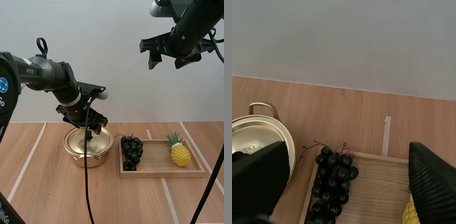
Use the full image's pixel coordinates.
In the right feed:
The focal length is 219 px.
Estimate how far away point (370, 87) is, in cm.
50.3
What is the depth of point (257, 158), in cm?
8.9
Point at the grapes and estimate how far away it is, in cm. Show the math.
Pixel: (329, 188)
Edges: (314, 181), (349, 188)
Span in pixels = √((349 − 314)² + (188 − 181)²) = 36 px
Actual span ≈ 6.4 cm
Distance from the camera = focal length × actual span ÷ span in pixels = 219 × 6.4 ÷ 36 = 38.9 cm
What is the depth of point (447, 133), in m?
0.464
